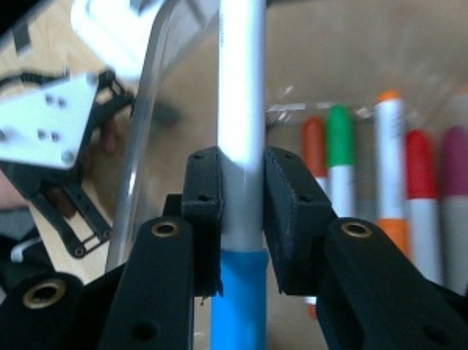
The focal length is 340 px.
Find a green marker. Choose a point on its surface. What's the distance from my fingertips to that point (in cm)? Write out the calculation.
Where the fingertips would meet: at (234, 182), depth: about 11.2 cm
Green marker: at (340, 125), depth: about 24.0 cm
Ahead = object depth - fingertip depth = 24.0 - 11.2 = 12.8 cm
Right of the fingertips: about 8.5 cm
Down from the fingertips: about -3.2 cm
Distance = sqrt(ahead^2 + right^2 + down^2) = sqrt(12.8^2 + 8.5^2 + (-3.2)^2) = 15.7 cm
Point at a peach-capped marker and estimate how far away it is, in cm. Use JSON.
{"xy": [388, 110], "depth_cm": 22.7}
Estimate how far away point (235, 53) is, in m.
0.10
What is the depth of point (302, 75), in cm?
27.8
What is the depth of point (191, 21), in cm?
18.6
